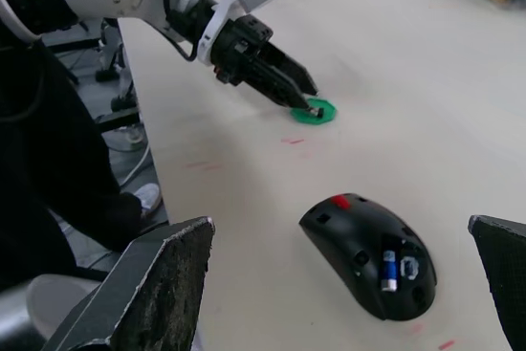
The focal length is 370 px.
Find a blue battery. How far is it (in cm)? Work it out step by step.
Position in the image: (389, 264)
Opposite edges: (389, 251), (389, 291)
Span in the image = 291 - 251 = 40 px
Real span ~ 2.5 cm
Distance = focal length * real span / span in the image = 370 * 2.5 / 40 = 23.1 cm
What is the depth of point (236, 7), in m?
0.332
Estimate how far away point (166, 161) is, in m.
0.343
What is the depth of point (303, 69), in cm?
39.6
